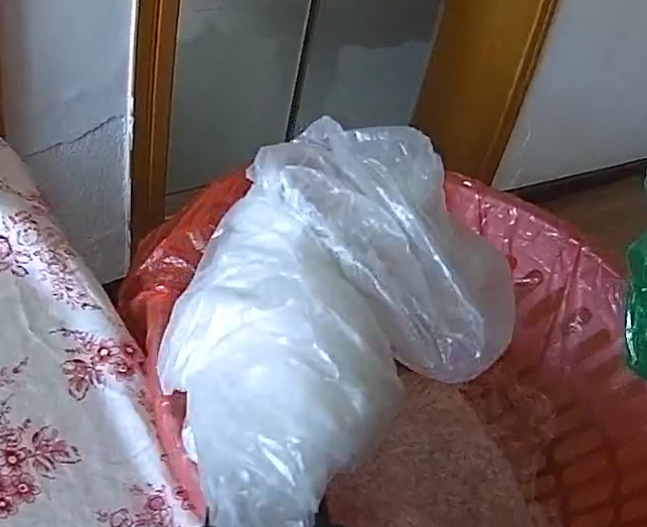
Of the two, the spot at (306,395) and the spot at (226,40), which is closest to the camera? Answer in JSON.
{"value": "spot at (306,395)"}
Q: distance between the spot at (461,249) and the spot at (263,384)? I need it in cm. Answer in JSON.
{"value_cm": 5.5}
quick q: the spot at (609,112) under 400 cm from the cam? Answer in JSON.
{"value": true}
